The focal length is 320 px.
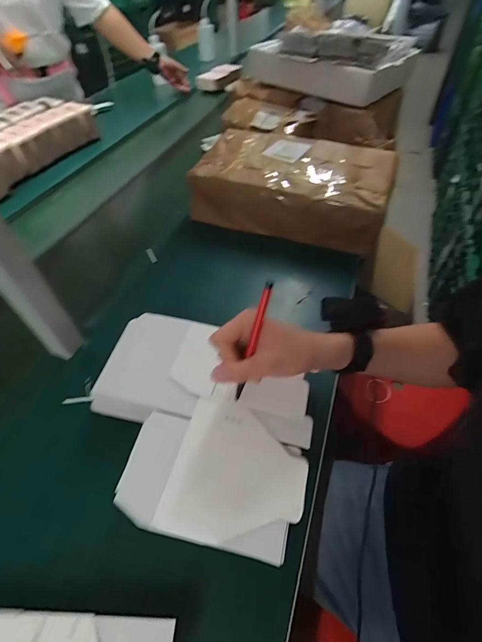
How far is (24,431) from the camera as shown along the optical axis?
51.4 cm

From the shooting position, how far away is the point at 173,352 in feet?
1.467

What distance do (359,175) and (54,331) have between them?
1.988 feet

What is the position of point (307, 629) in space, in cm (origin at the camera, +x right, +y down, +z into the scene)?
(13.0, 60.4, 63.8)

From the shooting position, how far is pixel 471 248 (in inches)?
46.56

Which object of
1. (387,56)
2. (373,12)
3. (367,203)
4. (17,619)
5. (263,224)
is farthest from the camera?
(373,12)

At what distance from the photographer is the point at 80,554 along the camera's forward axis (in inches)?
17.95

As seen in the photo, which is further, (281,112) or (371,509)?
(281,112)

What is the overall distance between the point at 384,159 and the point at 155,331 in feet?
1.917

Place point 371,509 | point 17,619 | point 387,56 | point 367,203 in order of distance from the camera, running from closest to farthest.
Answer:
point 17,619 → point 371,509 → point 367,203 → point 387,56

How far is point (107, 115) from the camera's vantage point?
1.363m

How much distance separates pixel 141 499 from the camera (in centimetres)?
34.6

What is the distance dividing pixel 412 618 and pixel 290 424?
34.3 cm

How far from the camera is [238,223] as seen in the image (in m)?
0.713

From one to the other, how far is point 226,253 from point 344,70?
0.542 m

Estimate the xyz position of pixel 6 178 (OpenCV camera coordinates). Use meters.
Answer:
(-0.640, -0.391, 0.880)

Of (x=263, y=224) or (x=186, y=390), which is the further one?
(x=263, y=224)

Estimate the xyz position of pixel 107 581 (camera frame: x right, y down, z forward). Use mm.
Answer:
(-182, 356, 444)

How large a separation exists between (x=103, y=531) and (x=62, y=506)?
7.2 cm

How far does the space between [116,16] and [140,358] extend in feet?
5.195

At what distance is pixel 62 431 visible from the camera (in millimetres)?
538

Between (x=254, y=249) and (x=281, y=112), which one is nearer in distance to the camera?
(x=254, y=249)

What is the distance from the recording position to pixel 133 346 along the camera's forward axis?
1.483 ft
